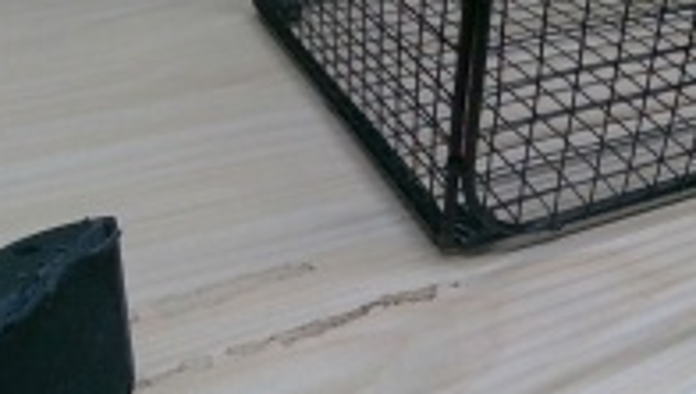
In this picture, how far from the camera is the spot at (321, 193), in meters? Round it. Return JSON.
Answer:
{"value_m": 0.27}
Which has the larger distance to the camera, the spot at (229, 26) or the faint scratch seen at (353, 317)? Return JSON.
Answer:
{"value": "spot at (229, 26)"}
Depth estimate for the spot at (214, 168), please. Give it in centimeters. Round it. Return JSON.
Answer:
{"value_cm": 28}
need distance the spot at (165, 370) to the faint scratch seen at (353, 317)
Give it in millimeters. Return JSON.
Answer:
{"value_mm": 52}
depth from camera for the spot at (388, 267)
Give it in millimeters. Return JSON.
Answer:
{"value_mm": 237}
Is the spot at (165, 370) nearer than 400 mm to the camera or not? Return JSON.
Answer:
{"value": true}
